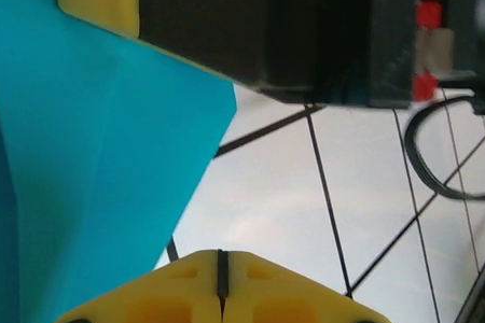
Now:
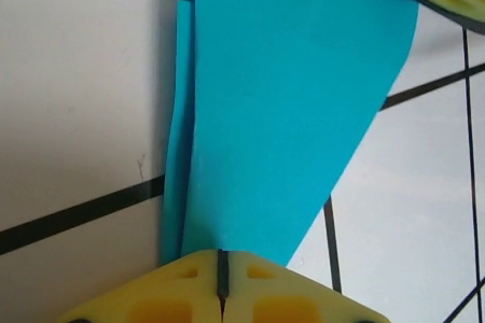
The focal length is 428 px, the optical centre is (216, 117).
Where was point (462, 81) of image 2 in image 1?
[303, 119]
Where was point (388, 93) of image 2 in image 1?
[220, 143]
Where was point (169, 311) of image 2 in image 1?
on the gripper
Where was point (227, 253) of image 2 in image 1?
on the gripper
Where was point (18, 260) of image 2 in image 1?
out of view
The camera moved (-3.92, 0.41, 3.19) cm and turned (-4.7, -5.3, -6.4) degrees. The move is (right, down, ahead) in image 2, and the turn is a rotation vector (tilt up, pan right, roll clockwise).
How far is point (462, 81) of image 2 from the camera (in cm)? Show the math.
Match in image 1: (303, 119)
Lens distortion: small
With the camera's turn undone = (303, 119) rotated by (4.7, 5.3, 6.4) degrees = (347, 96)
Shift in x = 347 − 462 = -115 px
Pixels from centre = 347 − 216 = 131 px
Depth = (focal length × move right − pixels from centre × move ahead) / shift = (428 × (-3.92) − 131 × 3.19) / (-115) = (-1677.76 − 417.89) / (-115) = -2095.65 / (-115) = 18.2 cm
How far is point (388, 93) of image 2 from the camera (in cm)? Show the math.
Match in image 1: (220, 143)
Lens distortion: small
With the camera's turn undone = (220, 143) rotated by (4.7, 5.3, 6.4) degrees = (259, 110)
Shift in x = 259 − 388 = -129 px
Pixels from centre = 259 − 216 = 43 px
Depth = (focal length × move right − pixels from centre × move ahead) / shift = (428 × (-3.92) − 43 × 3.19) / (-129) = (-1677.76 − 137.17) / (-129) = -1814.93 / (-129) = 14.1 cm
